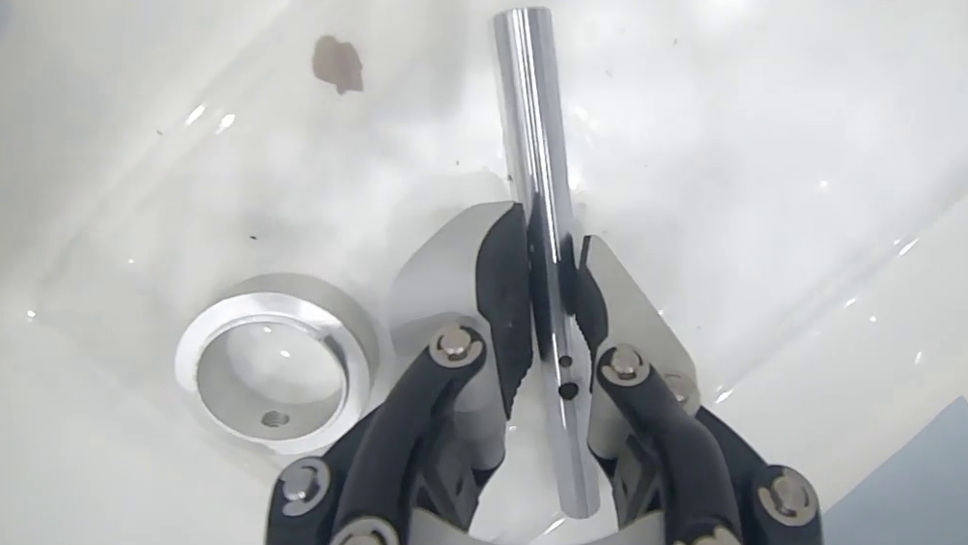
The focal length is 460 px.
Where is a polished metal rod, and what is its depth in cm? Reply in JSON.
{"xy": [526, 103], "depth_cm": 12.4}
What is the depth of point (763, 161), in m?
0.142
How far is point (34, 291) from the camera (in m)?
0.120
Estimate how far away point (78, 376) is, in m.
0.129
